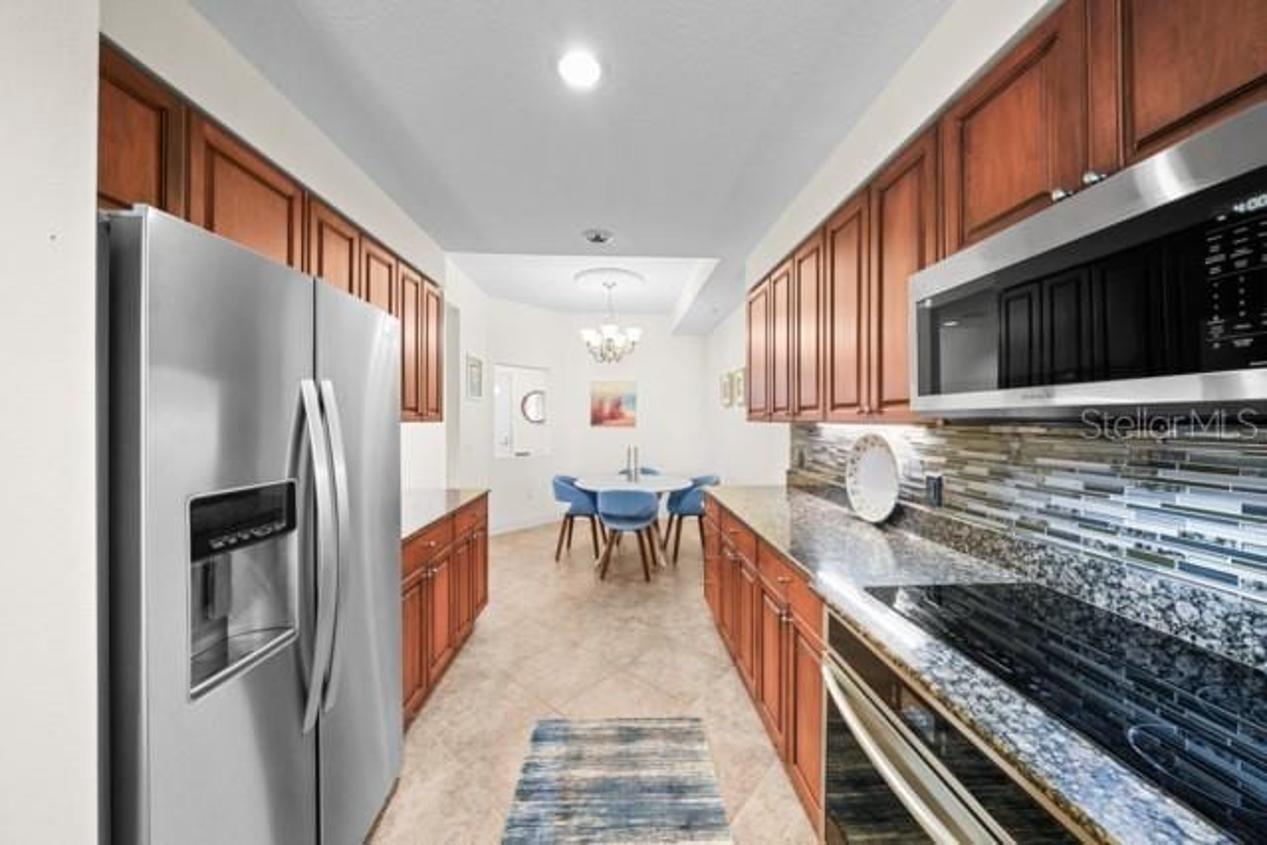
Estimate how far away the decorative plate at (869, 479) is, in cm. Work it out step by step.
Edge pixels: (873, 433), (873, 524)
True size ~ 40.0 cm
Apparent size = 524 - 433 = 91 px
Focal length ~ 480 px
Distance from the camera = focal length * true size / apparent size = 480 * 40.0 / 91 = 211.0 cm
